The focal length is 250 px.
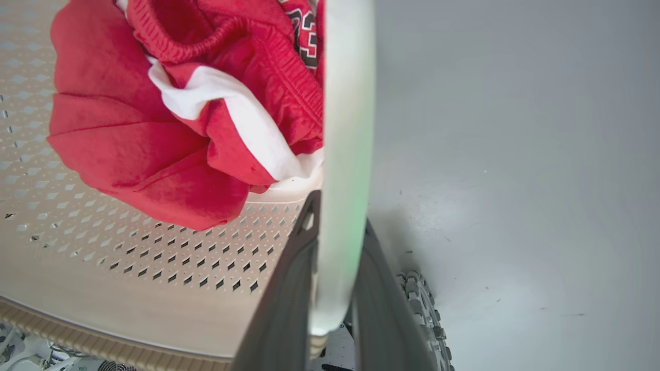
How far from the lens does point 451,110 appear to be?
36.8 cm

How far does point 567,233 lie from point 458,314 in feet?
0.780

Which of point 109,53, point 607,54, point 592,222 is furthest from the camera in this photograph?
point 592,222

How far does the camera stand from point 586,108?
0.331 metres

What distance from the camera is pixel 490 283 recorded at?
447 millimetres

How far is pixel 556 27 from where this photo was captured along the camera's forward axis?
309mm

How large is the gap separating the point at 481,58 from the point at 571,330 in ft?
1.709

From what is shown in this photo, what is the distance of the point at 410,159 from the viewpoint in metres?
0.405

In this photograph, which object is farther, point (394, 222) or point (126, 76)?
point (394, 222)

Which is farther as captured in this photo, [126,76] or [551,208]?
[551,208]

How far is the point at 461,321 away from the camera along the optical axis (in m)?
0.490

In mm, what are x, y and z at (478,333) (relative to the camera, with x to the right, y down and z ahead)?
(301, 301, 491)

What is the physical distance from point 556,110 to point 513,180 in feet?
0.364

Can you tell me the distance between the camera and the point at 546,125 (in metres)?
0.348

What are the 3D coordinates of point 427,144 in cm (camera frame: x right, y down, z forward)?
(15.5, -5.8, 39.1)

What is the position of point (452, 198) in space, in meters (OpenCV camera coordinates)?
(0.203, 0.026, 0.410)

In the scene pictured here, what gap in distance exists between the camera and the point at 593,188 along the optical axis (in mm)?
361

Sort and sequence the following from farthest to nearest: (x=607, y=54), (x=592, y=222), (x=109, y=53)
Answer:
(x=592, y=222)
(x=607, y=54)
(x=109, y=53)

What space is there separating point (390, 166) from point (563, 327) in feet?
1.480

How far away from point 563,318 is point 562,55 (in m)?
0.451

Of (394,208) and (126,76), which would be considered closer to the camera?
(126,76)

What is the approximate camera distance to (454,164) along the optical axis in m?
0.392

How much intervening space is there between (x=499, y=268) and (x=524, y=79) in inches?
12.14
